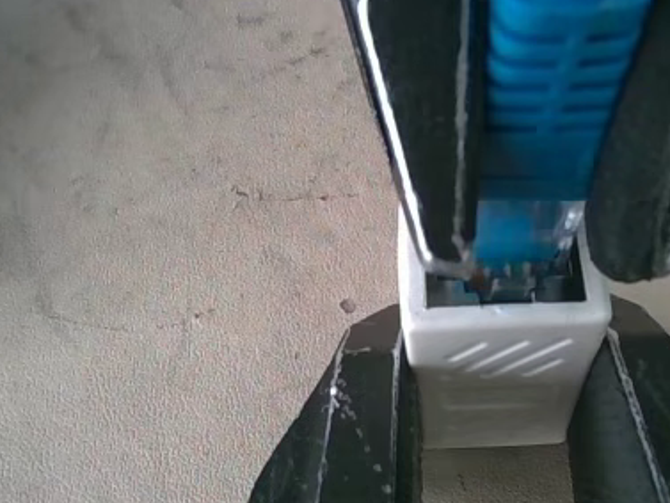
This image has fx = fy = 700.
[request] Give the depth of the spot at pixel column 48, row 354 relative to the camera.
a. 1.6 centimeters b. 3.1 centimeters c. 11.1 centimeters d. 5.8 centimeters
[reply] c.
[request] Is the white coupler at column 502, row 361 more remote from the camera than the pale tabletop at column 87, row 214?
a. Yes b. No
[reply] b.
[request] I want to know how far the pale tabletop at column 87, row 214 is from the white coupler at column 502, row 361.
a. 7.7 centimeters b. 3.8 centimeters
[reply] a.
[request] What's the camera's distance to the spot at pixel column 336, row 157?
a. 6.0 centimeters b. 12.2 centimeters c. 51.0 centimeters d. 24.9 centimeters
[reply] b.
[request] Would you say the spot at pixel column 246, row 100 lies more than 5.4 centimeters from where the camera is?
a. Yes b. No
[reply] a.
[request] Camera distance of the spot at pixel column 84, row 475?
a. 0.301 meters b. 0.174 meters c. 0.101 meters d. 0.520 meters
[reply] c.
